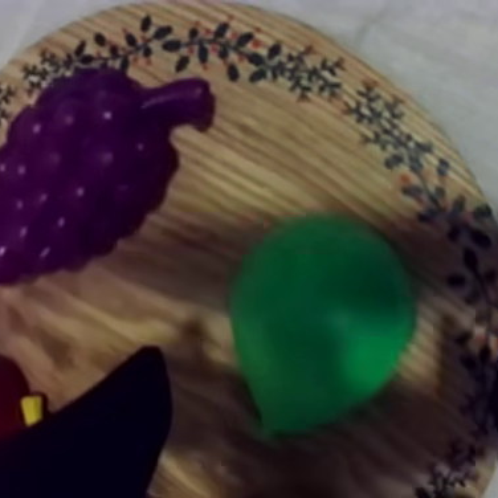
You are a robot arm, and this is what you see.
### Give me the width of the green pear at x=321, y=325, please.
A) 14 centimetres
B) 1 centimetre
C) 3 centimetres
D) 7 centimetres
D)

### how far apart the wooden board at x=241, y=172 and the grapes at x=61, y=179
A) 11 centimetres
B) 8 centimetres
C) 6 centimetres
B)

### Which is the closer of the two, the wooden board at x=241, y=172 or the green pear at x=321, y=325?
A) the green pear
B) the wooden board
A)

